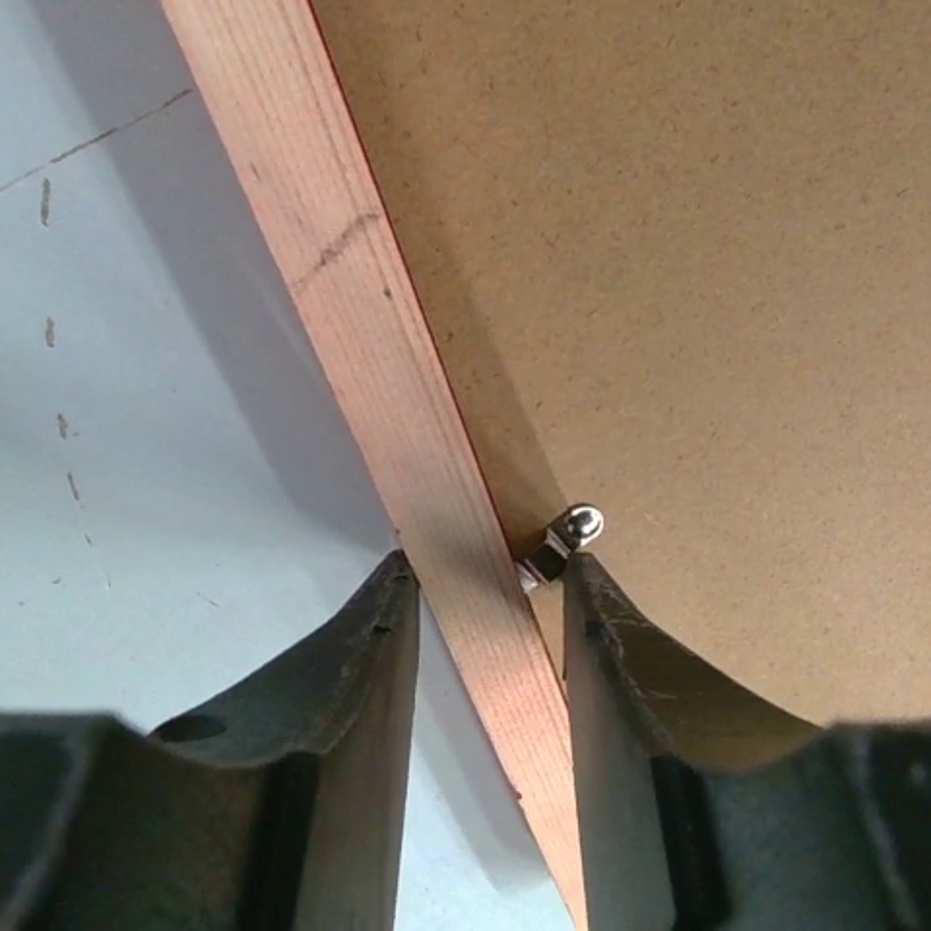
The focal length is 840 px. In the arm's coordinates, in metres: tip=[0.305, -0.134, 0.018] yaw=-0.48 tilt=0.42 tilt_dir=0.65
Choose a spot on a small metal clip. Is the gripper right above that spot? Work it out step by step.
Small metal clip: at (575, 528)
Going straight down, the gripper lands at: (495, 573)
Offset right in the image ~ 0.016 m
Offset up in the image ~ 0.005 m
Image right, in the arm's axes = (cos(yaw), sin(yaw)) = (cos(-0.48), sin(-0.48)) = (0.887, -0.462)
Image up, in the arm's axes = (-sin(yaw), cos(yaw)) = (0.462, 0.887)
Move = offset right * image right + offset up * image up = 0.016 * (0.887, -0.462) + 0.005 * (0.462, 0.887) = (0.017, -0.003) m
Goal = tip + move = (0.305, -0.134) + (0.017, -0.003) = (0.322, -0.137) m
Length of the move = sqrt(0.017**2 + (-0.003)**2) = 0.017 m
Lined up (within 0.02 m)? 0.017 < 0.02, so yes
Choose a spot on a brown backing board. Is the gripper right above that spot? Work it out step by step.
Brown backing board: at (866, 260)
Going straight down, the gripper lands at: (495, 573)
Offset right in the image ~ 0.064 m
Offset up in the image ~ 0.051 m
Image right, in the arm's axes = (cos(yaw), sin(yaw)) = (cos(-0.48), sin(-0.48)) = (0.887, -0.462)
Image up, in the arm's axes = (-sin(yaw), cos(yaw)) = (0.462, 0.887)
Move = offset right * image right + offset up * image up = 0.064 * (0.887, -0.462) + 0.051 * (0.462, 0.887) = (0.080, 0.016) m
Goal = tip + move = (0.305, -0.134) + (0.080, 0.016) = (0.385, -0.118) m
Length of the move = sqrt(0.080**2 + 0.016**2) = 0.082 m
Lined up (within 0.02 m)? 0.082 >= 0.02, so no
